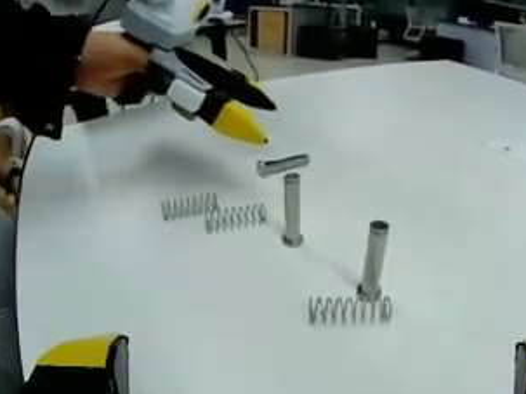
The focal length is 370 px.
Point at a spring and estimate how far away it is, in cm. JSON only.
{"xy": [243, 214], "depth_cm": 32.2}
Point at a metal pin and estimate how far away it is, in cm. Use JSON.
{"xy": [379, 229], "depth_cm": 21.3}
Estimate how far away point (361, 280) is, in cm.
24.0
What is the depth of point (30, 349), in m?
0.172
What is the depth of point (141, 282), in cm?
24.1
